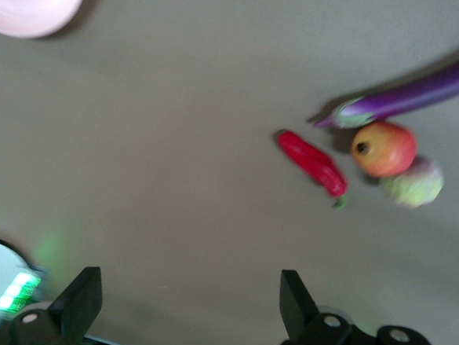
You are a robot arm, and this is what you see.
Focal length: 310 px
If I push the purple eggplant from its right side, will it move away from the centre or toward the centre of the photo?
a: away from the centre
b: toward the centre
b
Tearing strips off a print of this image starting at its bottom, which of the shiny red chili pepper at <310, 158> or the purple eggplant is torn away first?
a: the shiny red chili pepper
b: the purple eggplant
a
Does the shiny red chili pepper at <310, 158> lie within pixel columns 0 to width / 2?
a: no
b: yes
a
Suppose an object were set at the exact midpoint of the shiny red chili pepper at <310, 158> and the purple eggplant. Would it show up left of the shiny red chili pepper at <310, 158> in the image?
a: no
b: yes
a
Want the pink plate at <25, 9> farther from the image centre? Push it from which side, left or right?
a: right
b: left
a
